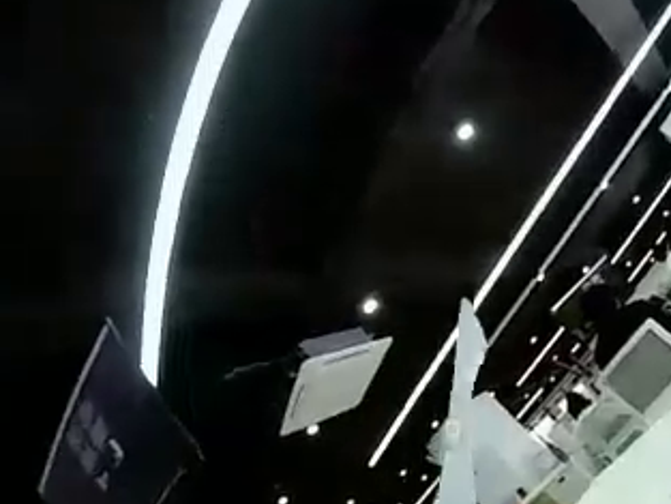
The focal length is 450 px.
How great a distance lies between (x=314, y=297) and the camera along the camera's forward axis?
3442 millimetres

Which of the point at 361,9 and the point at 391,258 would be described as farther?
the point at 391,258

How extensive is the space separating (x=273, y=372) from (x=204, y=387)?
621 millimetres

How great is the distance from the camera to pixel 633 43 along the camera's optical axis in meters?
3.284

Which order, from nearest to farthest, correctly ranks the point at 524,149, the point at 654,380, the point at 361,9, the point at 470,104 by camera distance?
the point at 654,380, the point at 361,9, the point at 470,104, the point at 524,149

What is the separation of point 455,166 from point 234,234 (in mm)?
1714

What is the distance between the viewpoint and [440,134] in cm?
307.7

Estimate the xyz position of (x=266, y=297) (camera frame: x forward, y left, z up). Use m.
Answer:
(3.202, 0.495, -0.304)

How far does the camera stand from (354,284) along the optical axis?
3.606 m

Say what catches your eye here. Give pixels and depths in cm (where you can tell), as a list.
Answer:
- sheet (461, 430)
- hanging screen (108, 453): 82.1 cm

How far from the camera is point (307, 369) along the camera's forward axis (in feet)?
10.824

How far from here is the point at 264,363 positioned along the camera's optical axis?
3562 mm

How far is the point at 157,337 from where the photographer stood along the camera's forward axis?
7.529 ft

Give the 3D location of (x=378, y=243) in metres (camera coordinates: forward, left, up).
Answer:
(3.455, -0.326, 0.064)

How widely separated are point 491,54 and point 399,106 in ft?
2.510

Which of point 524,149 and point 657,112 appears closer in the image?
point 524,149

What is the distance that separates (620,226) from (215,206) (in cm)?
514.8

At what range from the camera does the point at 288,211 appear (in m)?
2.864
